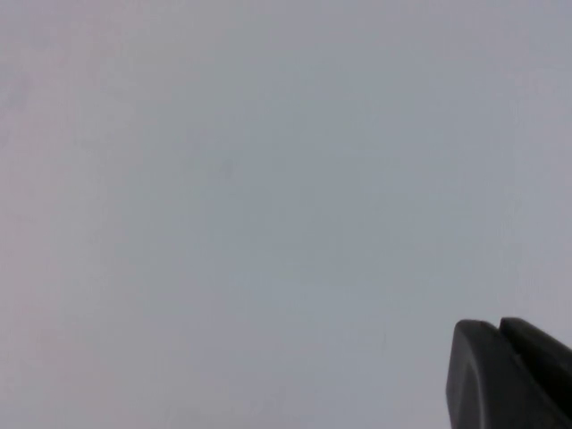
Looking at this photo, what's the depth of point <269, 97>? [m] A rough figure will do. Just the number. 0.58
How far does point <562, 327> lie from the point of view of this shot? [m] A rough figure will do. Just the number. 0.59
In this picture, how far from the camera is point <181, 31>? [m] A rough figure will do. Just the number. 0.58
From where this photo was taken, how far away is point <173, 179>? [m] A rough figure will do. Just the number. 0.60
What distance is there between point <562, 327> and point <181, 31>? [m] A rough figure will do. Just the number. 0.52
